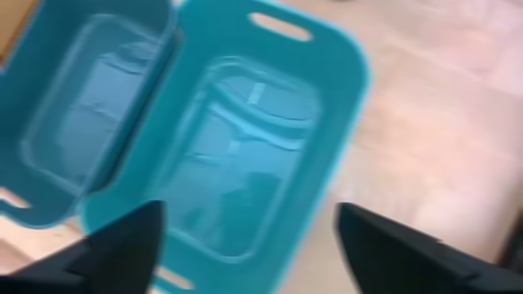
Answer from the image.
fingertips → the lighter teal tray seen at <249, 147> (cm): 17.3
